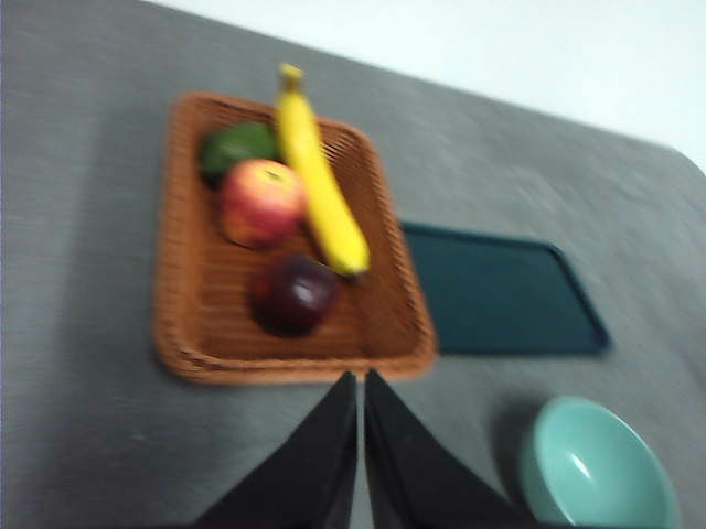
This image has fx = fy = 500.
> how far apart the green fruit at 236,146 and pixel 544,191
48.5 cm
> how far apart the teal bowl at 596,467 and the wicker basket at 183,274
37.1 cm
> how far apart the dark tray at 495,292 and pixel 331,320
20.8 cm
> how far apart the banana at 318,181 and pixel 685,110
94.0 cm
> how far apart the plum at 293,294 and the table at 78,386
14.7 cm
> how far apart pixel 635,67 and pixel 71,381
100.2 cm
